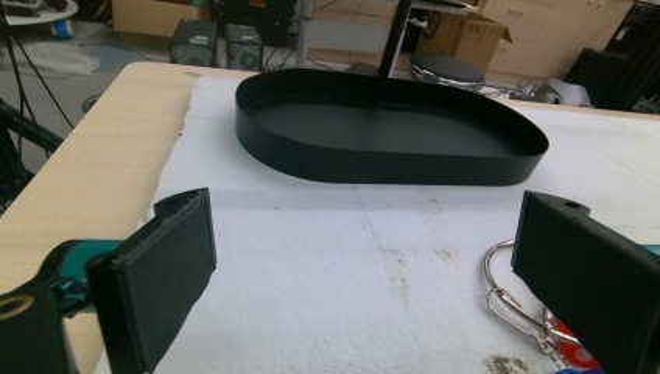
How far off is the tray at (389, 133) from whoever took this picture in meters?
0.337
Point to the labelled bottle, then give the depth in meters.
labelled bottle not found
